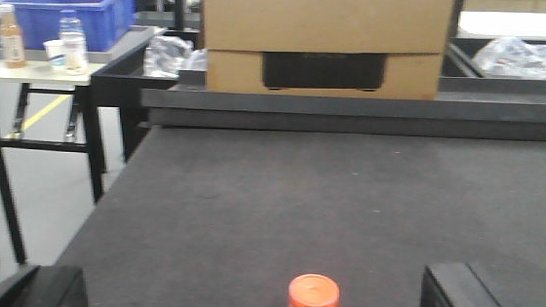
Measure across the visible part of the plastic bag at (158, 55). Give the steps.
True size: about 12.3 cm
Edges: (144, 54), (185, 58)
Apparent size = sqrt((185 - 144)^2 + (58 - 54)^2) = 41 px
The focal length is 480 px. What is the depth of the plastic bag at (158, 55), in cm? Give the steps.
Distance from the camera = focal length * true size / apparent size = 480 * 12.3 / 41 = 144.0 cm
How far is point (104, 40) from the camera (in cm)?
153.6
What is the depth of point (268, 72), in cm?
95.0
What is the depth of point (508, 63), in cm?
158.8
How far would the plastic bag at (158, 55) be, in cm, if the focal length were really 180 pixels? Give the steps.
Distance from the camera = focal length * true size / apparent size = 180 * 12.3 / 41 = 54.0 cm
